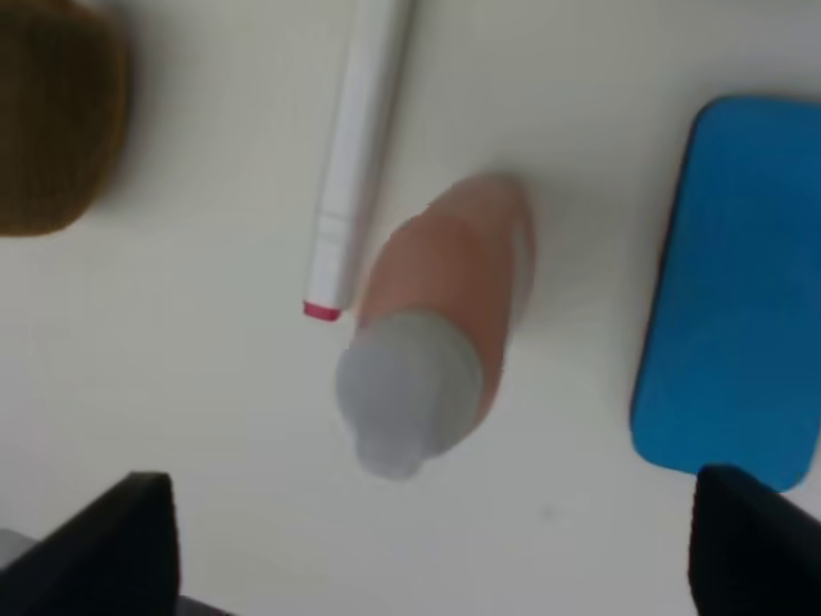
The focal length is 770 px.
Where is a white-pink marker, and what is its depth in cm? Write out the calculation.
Position in the image: (362, 143)
Edges: (327, 151), (383, 162)
Size in the image = √((383 − 327)² + (162 − 151)²) = 57 px
Actual size ≈ 1.9 cm
Distance = focal length × actual size ÷ size in the image = 770 × 1.9 ÷ 57 = 25.7 cm
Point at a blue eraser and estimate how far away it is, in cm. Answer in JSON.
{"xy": [730, 348], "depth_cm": 22.0}
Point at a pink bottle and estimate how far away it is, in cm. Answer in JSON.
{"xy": [443, 302], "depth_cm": 15.7}
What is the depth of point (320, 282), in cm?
24.8
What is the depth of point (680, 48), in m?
0.221
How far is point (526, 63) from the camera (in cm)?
23.1
